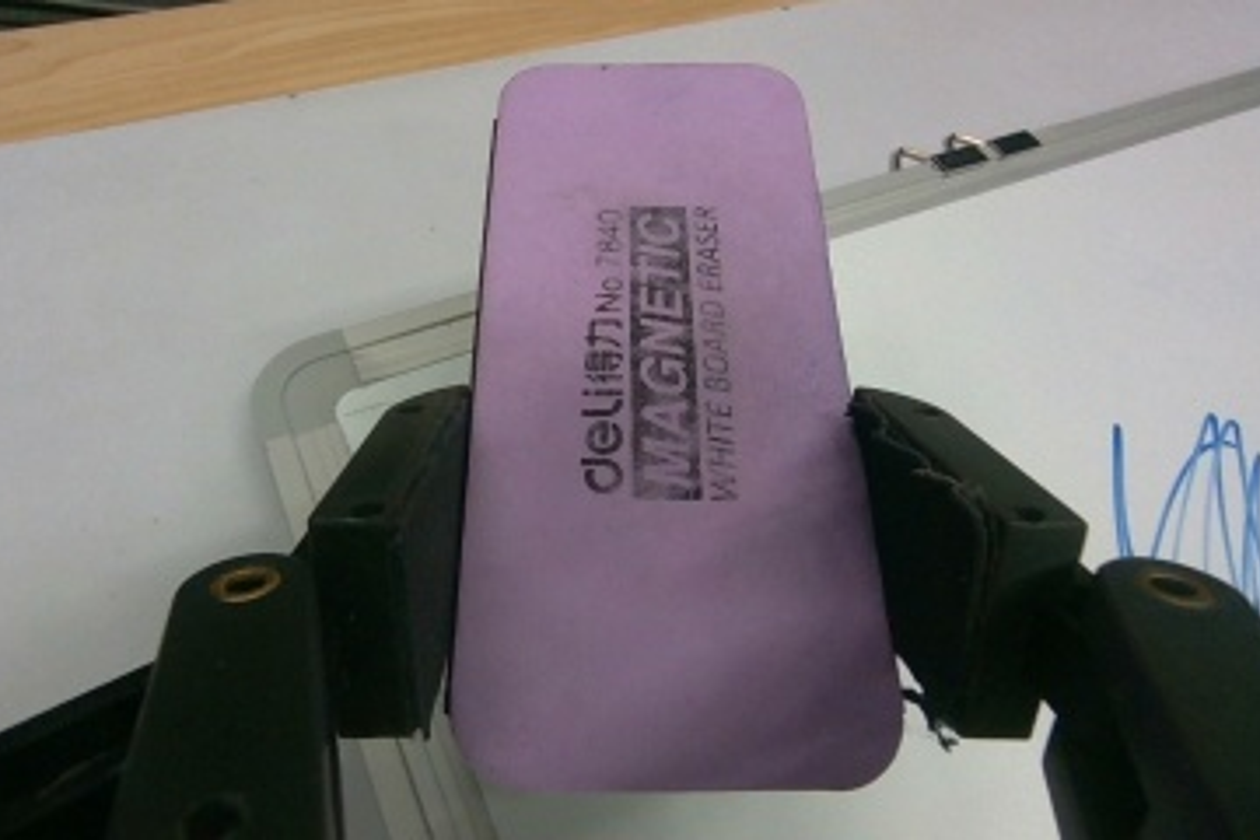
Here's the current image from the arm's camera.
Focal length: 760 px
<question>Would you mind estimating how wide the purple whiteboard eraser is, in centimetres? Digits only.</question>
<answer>4.6</answer>
